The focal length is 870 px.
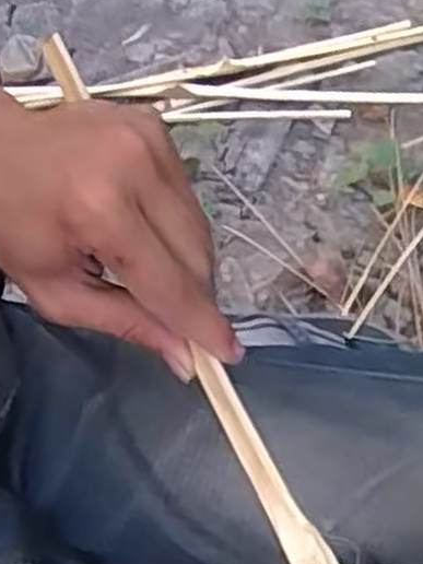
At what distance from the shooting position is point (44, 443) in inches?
18.44

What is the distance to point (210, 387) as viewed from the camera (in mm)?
355

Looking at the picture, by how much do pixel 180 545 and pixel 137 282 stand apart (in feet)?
0.572

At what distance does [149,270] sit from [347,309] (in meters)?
0.564

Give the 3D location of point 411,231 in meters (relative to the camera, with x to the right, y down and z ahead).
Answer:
(0.205, -0.053, 0.892)

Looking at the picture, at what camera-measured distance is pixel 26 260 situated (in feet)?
1.113

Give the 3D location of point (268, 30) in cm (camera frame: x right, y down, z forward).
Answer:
(6.8, -30.1, 101.4)

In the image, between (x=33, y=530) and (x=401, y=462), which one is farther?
(x=33, y=530)

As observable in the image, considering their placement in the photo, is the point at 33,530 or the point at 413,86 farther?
the point at 413,86

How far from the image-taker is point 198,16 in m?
1.025

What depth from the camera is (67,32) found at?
102.4cm

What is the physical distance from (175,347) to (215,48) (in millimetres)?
697

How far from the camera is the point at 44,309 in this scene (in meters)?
0.354

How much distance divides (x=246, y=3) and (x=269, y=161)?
229 millimetres

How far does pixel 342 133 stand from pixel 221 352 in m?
0.633

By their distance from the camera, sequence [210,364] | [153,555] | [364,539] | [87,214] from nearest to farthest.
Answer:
1. [87,214]
2. [210,364]
3. [364,539]
4. [153,555]

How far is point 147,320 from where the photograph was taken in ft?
1.159

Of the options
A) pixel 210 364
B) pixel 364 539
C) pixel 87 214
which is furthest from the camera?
pixel 364 539

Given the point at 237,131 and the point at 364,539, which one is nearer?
the point at 364,539

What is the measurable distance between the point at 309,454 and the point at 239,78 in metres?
0.621

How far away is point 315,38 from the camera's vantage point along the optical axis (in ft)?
3.278

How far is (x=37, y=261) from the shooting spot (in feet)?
1.107

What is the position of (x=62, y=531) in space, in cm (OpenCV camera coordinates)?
(-7.9, 13.2, 47.5)
